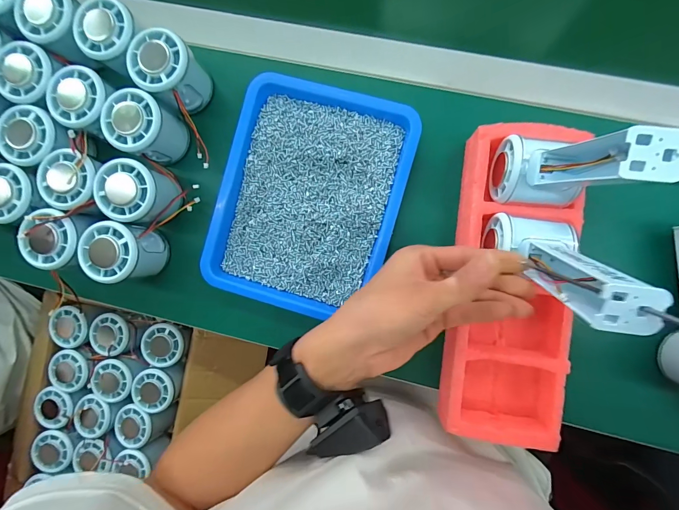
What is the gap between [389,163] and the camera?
1.048ft

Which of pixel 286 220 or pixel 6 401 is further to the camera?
pixel 6 401

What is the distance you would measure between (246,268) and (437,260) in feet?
0.631

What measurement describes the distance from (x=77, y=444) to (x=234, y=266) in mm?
373

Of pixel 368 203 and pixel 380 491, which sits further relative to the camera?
pixel 368 203

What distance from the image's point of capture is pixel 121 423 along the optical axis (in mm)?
447

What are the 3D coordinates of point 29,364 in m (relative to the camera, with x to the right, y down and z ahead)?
(-0.497, 0.175, 0.529)

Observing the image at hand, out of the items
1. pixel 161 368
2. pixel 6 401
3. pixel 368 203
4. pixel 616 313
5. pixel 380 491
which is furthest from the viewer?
pixel 6 401

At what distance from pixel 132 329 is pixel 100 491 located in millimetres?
254

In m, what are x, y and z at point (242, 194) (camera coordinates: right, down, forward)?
(-0.099, -0.061, 0.337)

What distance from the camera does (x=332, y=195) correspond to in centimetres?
33.1

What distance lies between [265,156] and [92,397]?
0.408 metres

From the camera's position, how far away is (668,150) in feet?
0.542

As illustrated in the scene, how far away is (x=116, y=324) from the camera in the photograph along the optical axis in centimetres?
43.7

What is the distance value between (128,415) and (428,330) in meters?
0.425

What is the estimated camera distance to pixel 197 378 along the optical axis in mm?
444

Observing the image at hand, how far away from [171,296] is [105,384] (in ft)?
0.626

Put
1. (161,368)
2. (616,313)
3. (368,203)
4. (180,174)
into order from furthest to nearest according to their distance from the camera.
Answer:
(161,368)
(180,174)
(368,203)
(616,313)

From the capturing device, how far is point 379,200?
0.317 meters

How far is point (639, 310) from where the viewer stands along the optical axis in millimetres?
168

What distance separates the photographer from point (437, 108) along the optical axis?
1.142 ft

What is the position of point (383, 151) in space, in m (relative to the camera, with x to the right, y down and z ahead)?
(0.043, -0.100, 0.321)

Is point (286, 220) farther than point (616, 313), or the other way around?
point (286, 220)
